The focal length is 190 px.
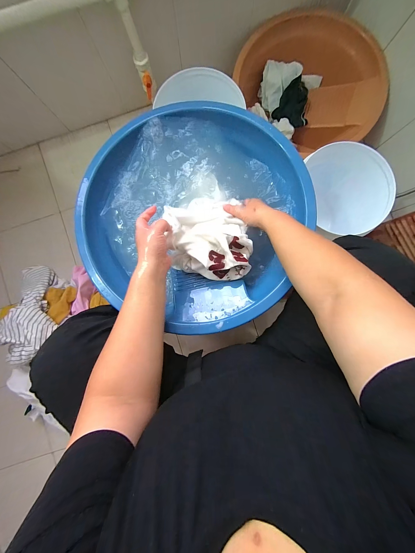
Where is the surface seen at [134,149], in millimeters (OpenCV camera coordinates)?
(-169, -293, 443)

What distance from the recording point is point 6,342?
596 mm

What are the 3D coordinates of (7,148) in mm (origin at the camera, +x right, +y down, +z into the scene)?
(-796, -511, 764)

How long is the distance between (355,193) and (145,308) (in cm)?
71.8

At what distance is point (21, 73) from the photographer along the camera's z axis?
581mm

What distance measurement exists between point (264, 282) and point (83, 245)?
389 mm

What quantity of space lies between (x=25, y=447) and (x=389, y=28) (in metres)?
2.11

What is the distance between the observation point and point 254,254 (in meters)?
0.47

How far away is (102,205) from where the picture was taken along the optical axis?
44.2 cm

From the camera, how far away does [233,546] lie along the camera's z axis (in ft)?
0.45

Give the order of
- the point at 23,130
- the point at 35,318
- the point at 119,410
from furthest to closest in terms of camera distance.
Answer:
the point at 23,130
the point at 35,318
the point at 119,410

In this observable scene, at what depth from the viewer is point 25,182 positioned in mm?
808

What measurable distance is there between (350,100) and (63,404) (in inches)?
43.93

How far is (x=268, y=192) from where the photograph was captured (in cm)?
45.1

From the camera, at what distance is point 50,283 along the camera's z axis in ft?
2.37

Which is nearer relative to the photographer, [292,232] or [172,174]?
[292,232]

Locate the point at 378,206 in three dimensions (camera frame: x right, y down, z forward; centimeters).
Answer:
(48.9, -20.0, 54.7)

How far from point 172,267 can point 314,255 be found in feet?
0.93

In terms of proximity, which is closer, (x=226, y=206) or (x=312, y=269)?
(x=312, y=269)

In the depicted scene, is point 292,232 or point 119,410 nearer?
point 119,410

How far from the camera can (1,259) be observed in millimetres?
801

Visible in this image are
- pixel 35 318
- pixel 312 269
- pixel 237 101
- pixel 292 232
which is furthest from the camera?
pixel 35 318

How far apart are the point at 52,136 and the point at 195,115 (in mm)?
751
